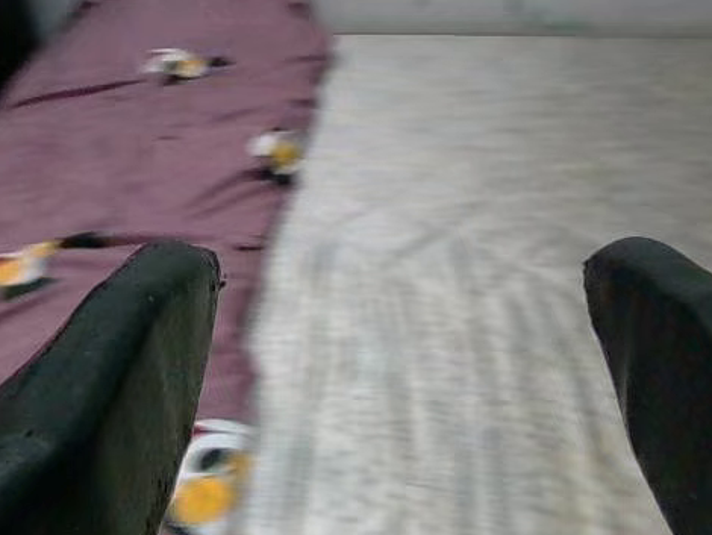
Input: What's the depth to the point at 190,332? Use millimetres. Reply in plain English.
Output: In camera coordinates, the point at 190,332 has a depth of 89 mm.
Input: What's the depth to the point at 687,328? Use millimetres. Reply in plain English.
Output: In camera coordinates, the point at 687,328 has a depth of 76 mm.
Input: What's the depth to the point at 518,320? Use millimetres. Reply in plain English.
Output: In camera coordinates, the point at 518,320 has a depth of 594 mm.
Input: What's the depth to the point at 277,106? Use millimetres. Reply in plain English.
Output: In camera coordinates, the point at 277,106 has a depth of 880 mm.
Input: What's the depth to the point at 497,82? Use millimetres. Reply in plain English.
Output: In camera coordinates, the point at 497,82 has a depth of 1018 mm.
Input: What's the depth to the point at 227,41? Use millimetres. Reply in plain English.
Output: In camera coordinates, the point at 227,41 has a depth of 1022 mm.
